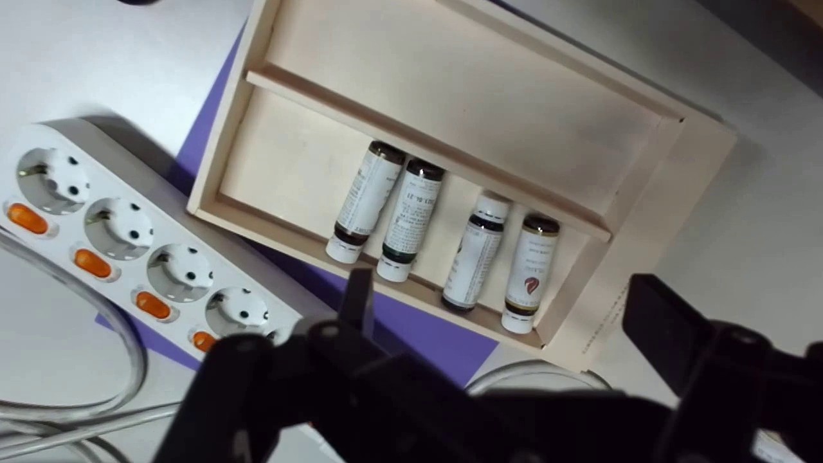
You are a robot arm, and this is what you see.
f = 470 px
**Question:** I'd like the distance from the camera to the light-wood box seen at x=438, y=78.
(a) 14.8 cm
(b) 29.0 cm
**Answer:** b

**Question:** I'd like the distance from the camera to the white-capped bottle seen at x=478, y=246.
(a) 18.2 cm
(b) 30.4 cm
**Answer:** b

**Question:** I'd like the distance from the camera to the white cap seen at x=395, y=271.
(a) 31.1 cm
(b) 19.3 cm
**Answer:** a

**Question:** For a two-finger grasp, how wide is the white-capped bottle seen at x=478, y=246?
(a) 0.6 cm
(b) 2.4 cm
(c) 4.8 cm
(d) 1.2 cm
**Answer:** b

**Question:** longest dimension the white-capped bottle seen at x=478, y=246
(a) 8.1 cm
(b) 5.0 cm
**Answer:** a

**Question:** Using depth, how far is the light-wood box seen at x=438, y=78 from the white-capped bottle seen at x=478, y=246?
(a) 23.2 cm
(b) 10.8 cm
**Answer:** b

